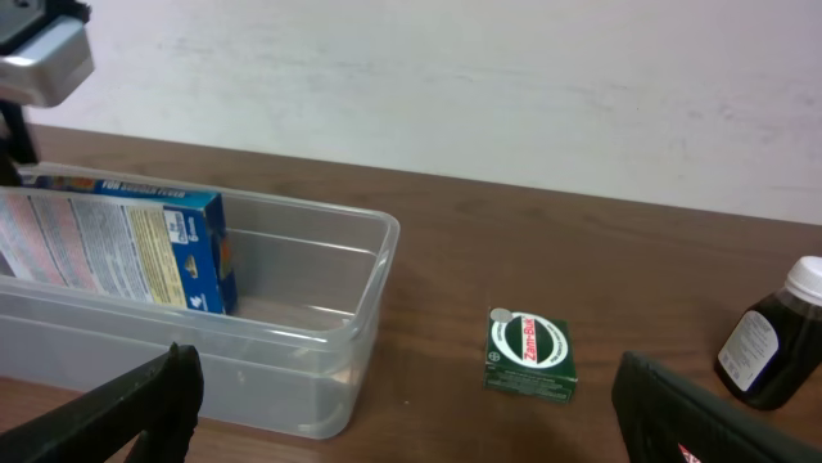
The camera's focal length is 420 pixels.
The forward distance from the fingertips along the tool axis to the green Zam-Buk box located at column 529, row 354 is 6.3 inches.
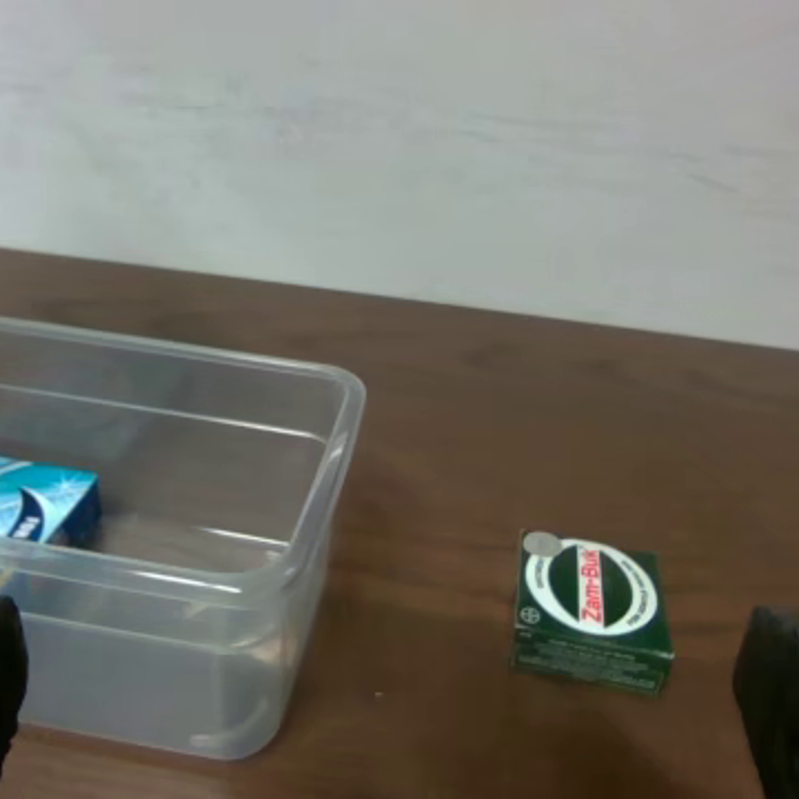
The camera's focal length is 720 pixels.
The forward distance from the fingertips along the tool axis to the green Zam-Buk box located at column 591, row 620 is 6.1 inches.
